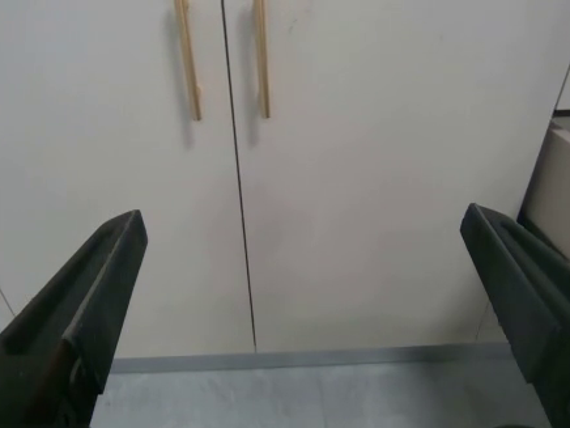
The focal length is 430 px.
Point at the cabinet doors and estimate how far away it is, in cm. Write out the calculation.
Pixel: (381, 156)
Edges: (241, 175), (530, 175)
Size in the image = 530 − 241 = 289 px
Real size ≈ 35.3 cm
Depth = focal length × real size / size in the image = 430 × 35.3 / 289 = 52.5 cm
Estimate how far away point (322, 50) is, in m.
0.429
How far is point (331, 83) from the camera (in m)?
0.449
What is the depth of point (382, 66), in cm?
44.0
